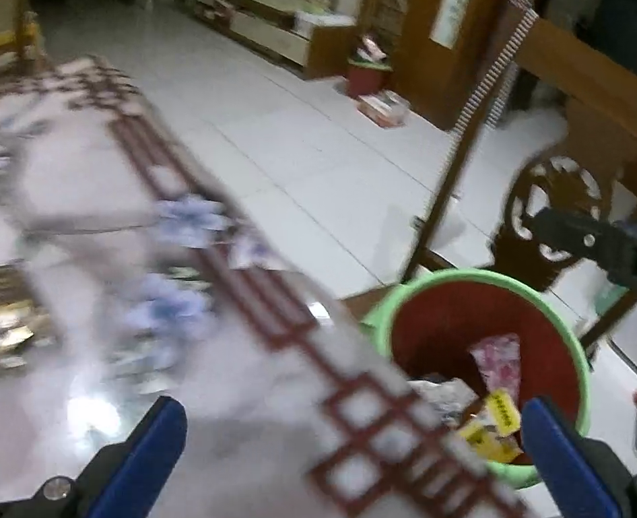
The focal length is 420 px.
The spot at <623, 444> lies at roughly 99 centimetres from the camera.
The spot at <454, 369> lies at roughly 52 centimetres from the camera.
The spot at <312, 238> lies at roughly 145 centimetres from the camera.
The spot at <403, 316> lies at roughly 43 centimetres from the camera.
